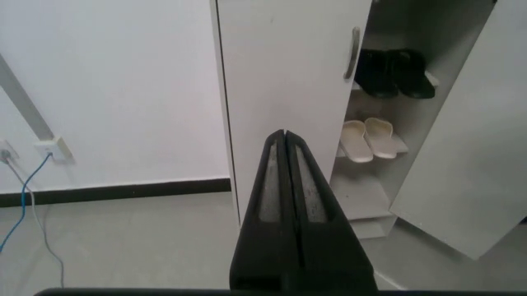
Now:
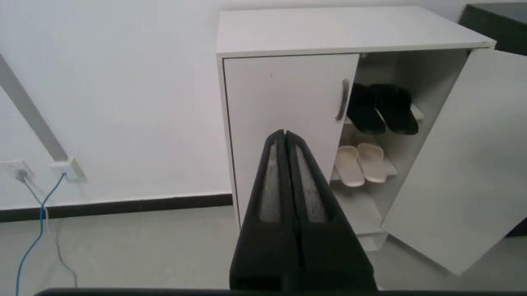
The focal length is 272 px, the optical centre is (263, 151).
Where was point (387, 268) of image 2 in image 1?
[395, 255]
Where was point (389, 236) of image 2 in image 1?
[398, 220]
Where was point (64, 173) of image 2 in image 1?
[50, 153]
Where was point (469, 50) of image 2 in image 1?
out of view
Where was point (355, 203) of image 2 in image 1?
[360, 186]
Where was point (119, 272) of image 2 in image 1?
[110, 260]
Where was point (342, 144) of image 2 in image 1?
[348, 118]
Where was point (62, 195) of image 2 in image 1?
[49, 178]
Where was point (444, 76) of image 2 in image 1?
[464, 32]
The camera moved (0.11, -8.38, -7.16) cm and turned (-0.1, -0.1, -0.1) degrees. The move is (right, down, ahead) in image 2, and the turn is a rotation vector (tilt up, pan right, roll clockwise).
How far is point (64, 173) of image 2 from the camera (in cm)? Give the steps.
Same point in image 1: (50, 153)
Lens distortion: small
Without the rotation = (50, 153) rotated by (0.1, 0.1, 0.1) degrees = (51, 152)
Disparity in y = 152 − 173 = -21 px
Pixels from centre = 152 − 151 = 1 px
Depth = (focal length × move down − pixels from centre × move ahead) / disparity = (272 × (-8.38) − 1 × (-7.16)) / (-21) = (-2279.36 − (-7.16)) / (-21) = -2272.2 / (-21) = 108.2 cm
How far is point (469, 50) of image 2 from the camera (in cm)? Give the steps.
Same point in image 1: out of view, so can't triangulate
Depth ≈ 61.4 cm
